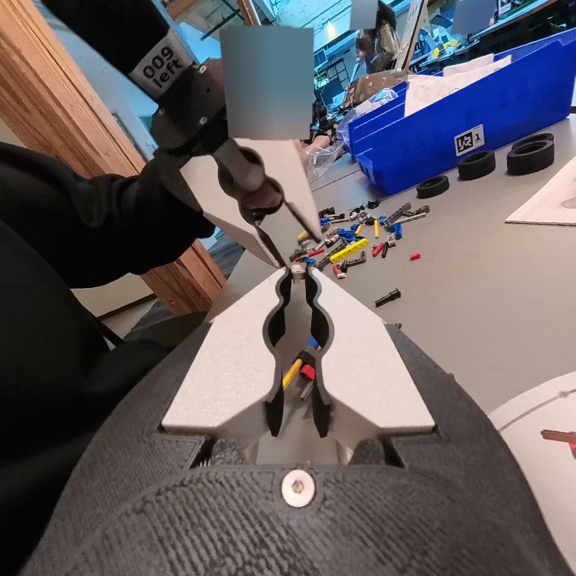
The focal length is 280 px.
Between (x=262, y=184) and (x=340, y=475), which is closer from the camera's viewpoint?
(x=340, y=475)

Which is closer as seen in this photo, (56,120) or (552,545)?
(552,545)

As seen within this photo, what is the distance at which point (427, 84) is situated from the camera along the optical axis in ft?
1.780

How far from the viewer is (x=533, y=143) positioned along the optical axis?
328 mm

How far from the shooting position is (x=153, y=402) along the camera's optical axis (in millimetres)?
69

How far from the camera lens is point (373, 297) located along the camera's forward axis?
267 mm

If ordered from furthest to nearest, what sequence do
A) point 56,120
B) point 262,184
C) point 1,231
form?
point 56,120
point 1,231
point 262,184

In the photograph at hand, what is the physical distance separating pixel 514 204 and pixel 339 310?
0.301 metres

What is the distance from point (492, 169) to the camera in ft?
1.198

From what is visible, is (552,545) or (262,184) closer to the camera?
(552,545)

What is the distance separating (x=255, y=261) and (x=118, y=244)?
214 millimetres

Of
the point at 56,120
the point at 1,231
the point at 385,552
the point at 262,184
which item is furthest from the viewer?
the point at 56,120

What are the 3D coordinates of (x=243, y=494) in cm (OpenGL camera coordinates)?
(-0.8, -3.6, -4.8)

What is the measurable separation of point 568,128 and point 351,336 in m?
0.509

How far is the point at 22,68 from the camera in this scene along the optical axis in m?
0.671

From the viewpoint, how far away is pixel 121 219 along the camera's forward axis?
1.243ft

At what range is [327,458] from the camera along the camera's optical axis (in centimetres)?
16.4

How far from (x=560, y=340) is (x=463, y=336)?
49 mm

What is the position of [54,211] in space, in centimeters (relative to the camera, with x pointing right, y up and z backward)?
(-27.9, 9.2, -35.0)

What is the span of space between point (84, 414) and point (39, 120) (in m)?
0.822

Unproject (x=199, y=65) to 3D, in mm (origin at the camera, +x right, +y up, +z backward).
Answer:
(-61, 155, -201)

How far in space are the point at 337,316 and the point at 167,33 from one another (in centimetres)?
20.3

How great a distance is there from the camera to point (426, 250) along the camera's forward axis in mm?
291
